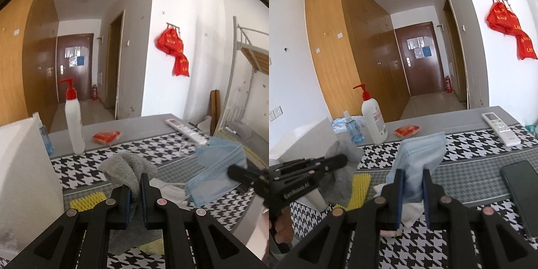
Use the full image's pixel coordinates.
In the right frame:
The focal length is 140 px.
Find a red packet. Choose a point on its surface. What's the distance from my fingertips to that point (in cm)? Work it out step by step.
Where the fingertips would meet: at (413, 175), depth ≈ 12.9 cm
Red packet: at (406, 130), depth ≈ 43.9 cm
Forward = object depth − fingertip depth = 43.9 − 12.9 = 31.0 cm
Right of the fingertips ≈ -2.0 cm
Down from the fingertips ≈ -5.8 cm
Total distance = √(forward² + right² + down²) = √(31.0² + (-2.0)² + (-5.8)²) = 31.6 cm
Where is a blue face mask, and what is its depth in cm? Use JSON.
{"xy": [421, 155], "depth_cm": 11.2}
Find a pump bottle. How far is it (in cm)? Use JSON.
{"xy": [373, 121], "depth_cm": 40.7}
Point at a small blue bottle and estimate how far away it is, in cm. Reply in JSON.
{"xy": [353, 130], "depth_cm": 46.9}
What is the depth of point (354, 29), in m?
1.17
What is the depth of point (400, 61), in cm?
324.1
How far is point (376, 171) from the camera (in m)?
0.33
